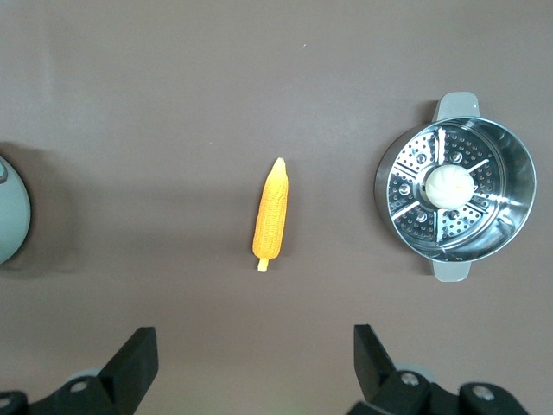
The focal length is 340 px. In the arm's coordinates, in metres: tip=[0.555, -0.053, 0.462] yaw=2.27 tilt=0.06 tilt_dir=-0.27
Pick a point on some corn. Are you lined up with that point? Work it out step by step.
Corn: pixel (271, 216)
Where the gripper would land: (281, 208)
Offset right in the picture ≈ -0.017 m
Offset up in the picture ≈ -0.013 m
Picture right, in the arm's axes = (cos(yaw), sin(yaw)) = (cos(2.27), sin(2.27)) = (-0.644, 0.765)
Picture up, in the arm's axes = (-sin(yaw), cos(yaw)) = (-0.765, -0.644)
Move = offset right × picture right + offset up × picture up = -0.017 × (-0.644, 0.765) + (-0.013) × (-0.765, -0.644) = (0.021, -0.005) m
Target = tip + move = (0.555, -0.053) + (0.021, -0.005) = (0.576, -0.058) m
Distance to move = √(0.021² + (-0.005)²) = 0.022 m
Lined up (within 0.02 m)? 0.022 ≥ 0.02, so no
